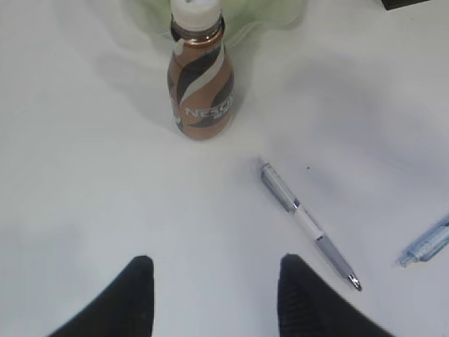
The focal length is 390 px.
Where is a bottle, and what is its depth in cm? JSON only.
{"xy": [200, 72], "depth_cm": 29.2}
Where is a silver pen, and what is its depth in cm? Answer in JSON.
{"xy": [271, 180], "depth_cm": 37.0}
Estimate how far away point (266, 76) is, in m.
0.416
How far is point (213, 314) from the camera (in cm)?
34.0
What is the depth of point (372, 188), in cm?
37.4
